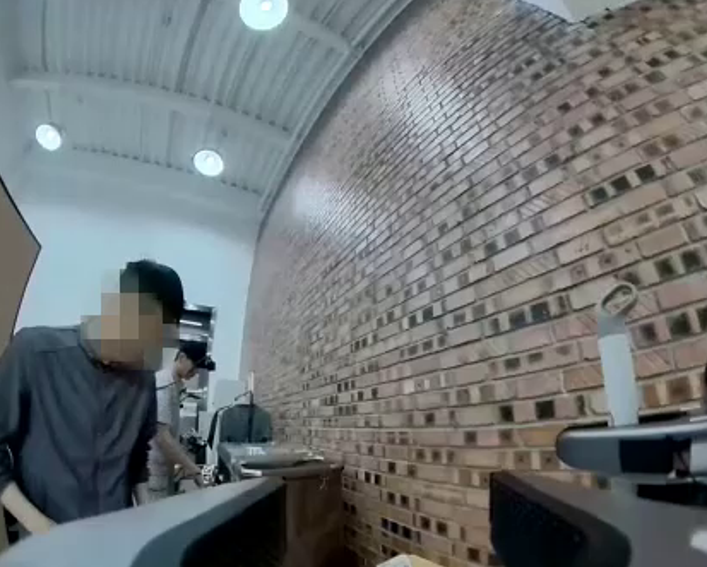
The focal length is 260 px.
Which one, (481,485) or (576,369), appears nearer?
(576,369)

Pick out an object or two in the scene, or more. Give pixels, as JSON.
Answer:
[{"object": "handle", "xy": [615, 364]}]

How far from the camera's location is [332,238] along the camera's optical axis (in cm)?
181.1

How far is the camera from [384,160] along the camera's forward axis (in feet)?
4.865

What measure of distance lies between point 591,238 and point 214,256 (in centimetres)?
553.4

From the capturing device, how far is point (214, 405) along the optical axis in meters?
3.334

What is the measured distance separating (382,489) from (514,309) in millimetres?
834

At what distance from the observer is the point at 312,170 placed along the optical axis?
9.476ft

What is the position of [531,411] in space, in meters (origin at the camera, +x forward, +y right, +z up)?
(0.478, 0.428, -0.293)

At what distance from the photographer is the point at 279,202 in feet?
13.614

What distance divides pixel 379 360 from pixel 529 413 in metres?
0.643

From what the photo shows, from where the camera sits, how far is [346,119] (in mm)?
2418

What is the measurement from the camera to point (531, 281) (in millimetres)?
589

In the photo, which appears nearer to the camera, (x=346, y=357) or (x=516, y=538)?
(x=516, y=538)

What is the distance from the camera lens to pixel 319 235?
2084 millimetres

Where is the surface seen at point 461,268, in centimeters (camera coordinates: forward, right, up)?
(80.8, 34.8, 6.0)

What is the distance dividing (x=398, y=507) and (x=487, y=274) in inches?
34.69

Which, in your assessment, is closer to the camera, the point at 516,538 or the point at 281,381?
the point at 516,538
